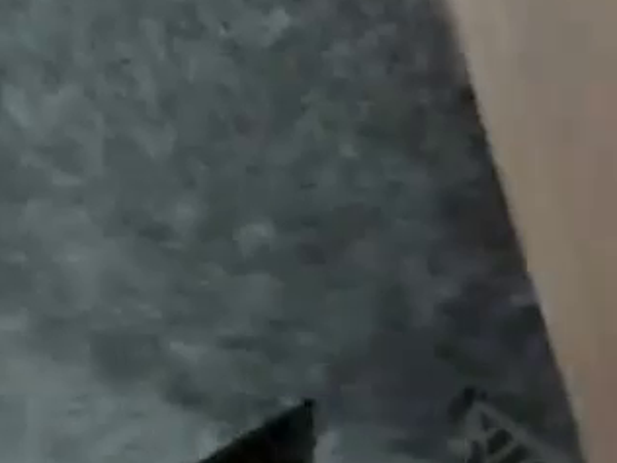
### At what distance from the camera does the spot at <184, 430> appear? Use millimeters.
104 mm.

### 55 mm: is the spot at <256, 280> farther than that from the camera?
Yep.

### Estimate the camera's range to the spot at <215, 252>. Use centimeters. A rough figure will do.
10 cm.

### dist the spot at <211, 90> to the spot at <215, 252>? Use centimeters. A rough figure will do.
2 cm.

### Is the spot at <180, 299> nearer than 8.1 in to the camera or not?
Yep.

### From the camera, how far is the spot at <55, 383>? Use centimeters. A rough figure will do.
11 cm.

